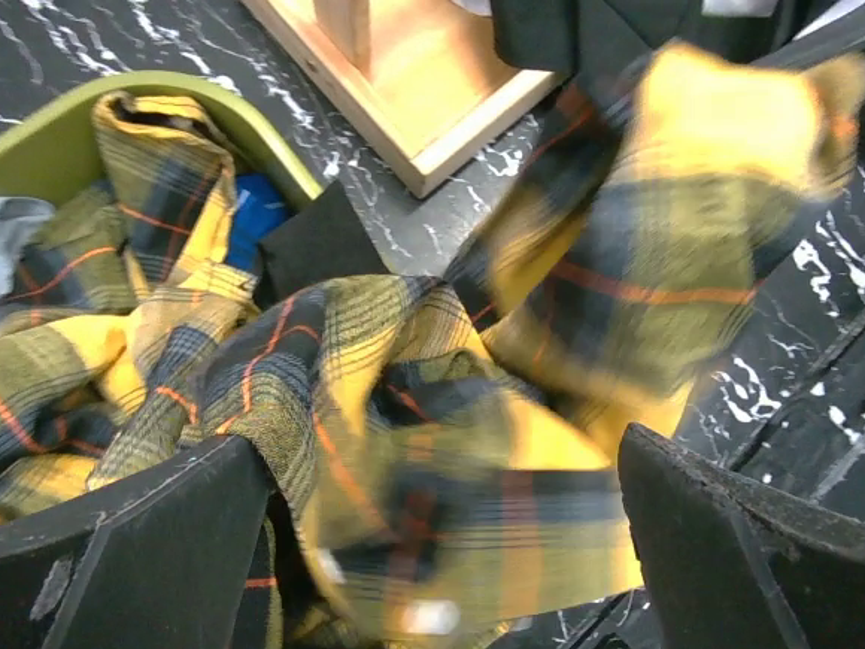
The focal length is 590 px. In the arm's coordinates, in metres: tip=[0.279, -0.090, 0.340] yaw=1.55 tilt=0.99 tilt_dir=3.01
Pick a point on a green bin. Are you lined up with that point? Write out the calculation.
Green bin: at (73, 112)
Where the gripper would land, going straight down: (381, 429)
Offset right in the image: about -0.168 m
Offset up in the image: about 0.162 m
Image right, in the arm's axes = (cos(yaw), sin(yaw)) = (cos(1.55), sin(1.55)) = (0.021, 1.000)
Image up, in the arm's axes = (-sin(yaw), cos(yaw)) = (-1.000, 0.021)
Move = offset right * image right + offset up * image up = -0.168 * (0.021, 1.000) + 0.162 * (-1.000, 0.021) = (-0.166, -0.165) m
New position = tip + move = (0.279, -0.090) + (-0.166, -0.165) = (0.113, -0.255) m
Distance to move = sqrt((-0.166)^2 + (-0.165)^2) = 0.234 m
Lined up (within 0.02 m)? 0.234 >= 0.02, so no
